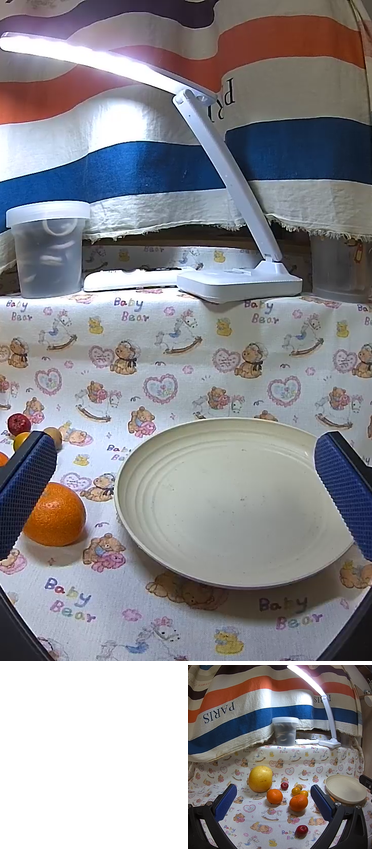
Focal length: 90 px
> Along the viewing direction, how far away is point (239, 823)? Tell me briefly.
14.1 cm, roughly.
> Along the viewing direction, how far away is the desk near (203, 792)? Tell me briefly.
22.6 cm, roughly.
> Along the viewing direction, how far away is point (323, 759)? Tell me briefly.
33.7 cm, roughly.
> Along the viewing direction, how far away is point (278, 807)? Tell me briefly.
20.8 cm, roughly.
> Along the viewing direction, how far away is point (298, 828)? Tell me briefly.
12.7 cm, roughly.
> Along the viewing direction, how far away is the big yellow pomelo near (260, 778)? Tell me briefly.
23.9 cm, roughly.
> What's the depth of point (312, 763) in this frame? Tell me briefly.
Around 33.5 cm.
> For this image, determine the depth of point (288, 702). Answer in a sentence.
Its depth is about 33.1 cm.
